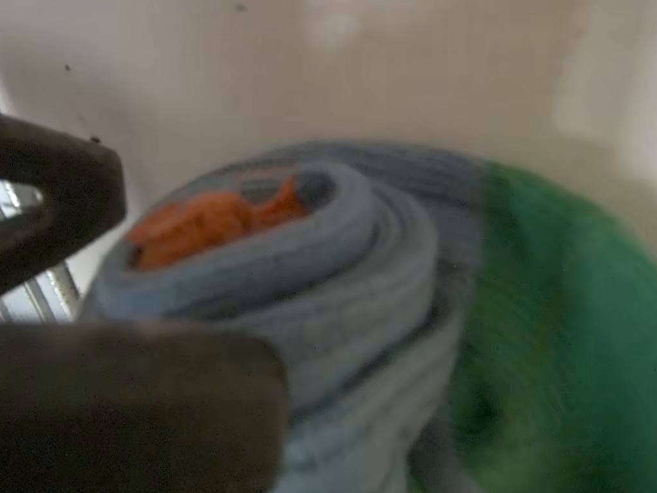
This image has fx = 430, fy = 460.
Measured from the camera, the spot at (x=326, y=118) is 71 mm away.
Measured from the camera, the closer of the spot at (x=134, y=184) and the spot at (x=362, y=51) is the spot at (x=362, y=51).
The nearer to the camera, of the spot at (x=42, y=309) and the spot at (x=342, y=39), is the spot at (x=342, y=39).
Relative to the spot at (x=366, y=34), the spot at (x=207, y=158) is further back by 23 mm.
